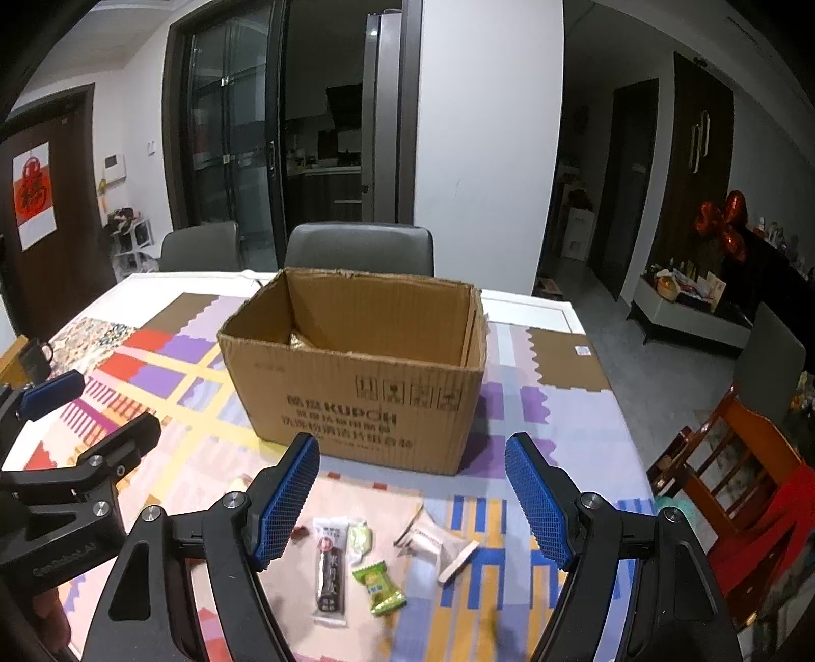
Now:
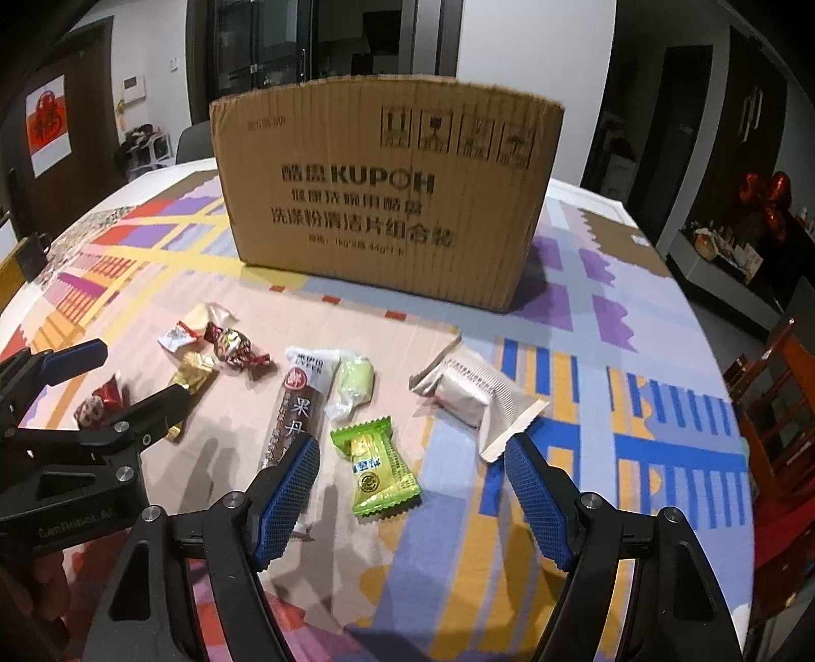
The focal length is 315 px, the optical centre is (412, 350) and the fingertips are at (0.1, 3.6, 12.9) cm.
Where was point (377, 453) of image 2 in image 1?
[380, 582]
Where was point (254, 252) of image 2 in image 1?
[269, 434]
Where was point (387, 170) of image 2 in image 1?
[364, 410]
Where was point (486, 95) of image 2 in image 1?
[426, 372]
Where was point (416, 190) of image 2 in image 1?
[385, 421]
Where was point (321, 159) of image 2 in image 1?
[316, 397]
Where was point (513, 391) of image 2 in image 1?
[454, 542]
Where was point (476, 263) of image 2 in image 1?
[430, 455]
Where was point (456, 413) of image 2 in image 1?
[422, 556]
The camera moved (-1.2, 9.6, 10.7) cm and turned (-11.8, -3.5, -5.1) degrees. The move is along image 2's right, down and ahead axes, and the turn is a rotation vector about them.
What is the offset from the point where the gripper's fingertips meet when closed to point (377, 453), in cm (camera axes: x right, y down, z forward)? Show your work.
In image 1: (380, 582)
Lens distortion: too large to triangulate
Estimated depth ~ 13.8 cm
Right of the camera ~ -1.6 cm
Down from the camera ~ 4.7 cm
Offset = (right, down, depth) - fingertips = (-1.6, 4.7, 13.8) - (0.1, 3.6, 12.9) = (-1.7, 1.1, 0.9) cm
If I closed now, would that point be between the fingertips? maybe
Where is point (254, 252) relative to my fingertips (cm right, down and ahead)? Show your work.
In image 1: (269, 434)
Lens distortion: too large to triangulate
Estimated depth ~ 23.3 cm
Right of the camera ~ -13.3 cm
Down from the camera ~ -8.3 cm
Offset = (right, down, depth) - fingertips = (-13.3, -8.3, 23.3) - (0.1, 3.6, 12.9) = (-13.4, -11.9, 10.4) cm
If I closed now, would that point be between the fingertips? no
